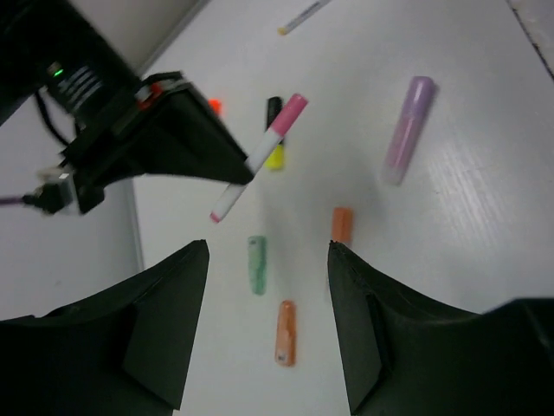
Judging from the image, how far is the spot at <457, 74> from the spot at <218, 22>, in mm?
438
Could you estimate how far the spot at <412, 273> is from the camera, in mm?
365
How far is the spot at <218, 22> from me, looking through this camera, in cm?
60.7
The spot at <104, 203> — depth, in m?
0.750
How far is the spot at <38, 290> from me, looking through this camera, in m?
0.602
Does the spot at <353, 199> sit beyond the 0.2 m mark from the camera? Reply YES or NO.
YES.
